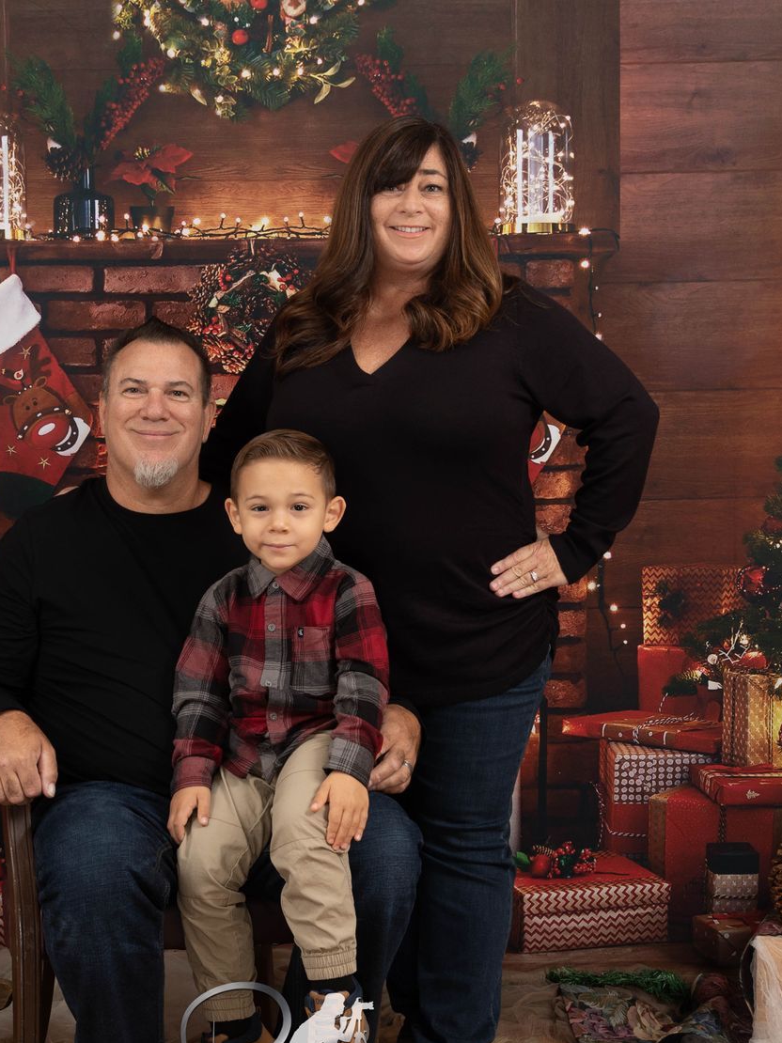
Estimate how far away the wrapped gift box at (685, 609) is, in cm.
315.0
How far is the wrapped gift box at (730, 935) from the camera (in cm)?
286.9
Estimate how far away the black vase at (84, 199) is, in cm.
305.7
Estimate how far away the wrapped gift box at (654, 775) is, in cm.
313.3
